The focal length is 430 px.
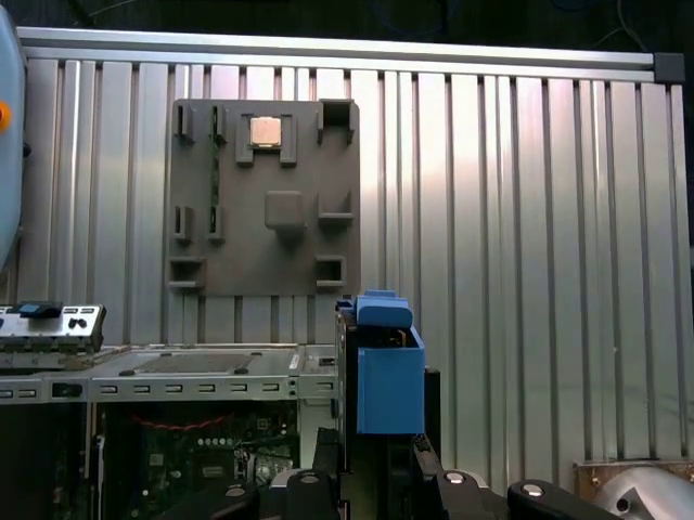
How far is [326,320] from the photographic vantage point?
47.1cm

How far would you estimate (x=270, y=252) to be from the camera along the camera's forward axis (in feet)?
1.529

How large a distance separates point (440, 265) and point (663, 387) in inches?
11.84

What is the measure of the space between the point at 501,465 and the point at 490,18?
1.387 m

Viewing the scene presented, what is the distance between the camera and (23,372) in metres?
0.329

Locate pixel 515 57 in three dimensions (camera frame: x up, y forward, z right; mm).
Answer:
(248, 508, 201)

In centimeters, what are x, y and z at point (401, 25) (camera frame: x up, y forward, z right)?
(75.4, 133.8, 17.1)

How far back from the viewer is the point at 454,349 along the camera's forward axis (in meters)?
0.482

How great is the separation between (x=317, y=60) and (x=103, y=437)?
442 mm

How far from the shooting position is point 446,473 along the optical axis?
11.3 centimetres

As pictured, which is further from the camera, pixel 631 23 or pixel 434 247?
pixel 631 23

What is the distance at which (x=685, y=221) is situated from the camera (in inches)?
20.12

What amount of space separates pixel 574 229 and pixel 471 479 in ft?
1.521

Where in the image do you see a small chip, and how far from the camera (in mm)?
(262,130), 459 mm

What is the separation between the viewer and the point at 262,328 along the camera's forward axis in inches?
18.36

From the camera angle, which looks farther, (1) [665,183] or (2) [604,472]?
(1) [665,183]

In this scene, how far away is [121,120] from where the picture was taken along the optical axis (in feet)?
1.535

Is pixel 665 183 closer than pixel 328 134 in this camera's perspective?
No

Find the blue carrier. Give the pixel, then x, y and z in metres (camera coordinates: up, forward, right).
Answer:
(387, 381), at (-0.035, 0.128, 0.012)
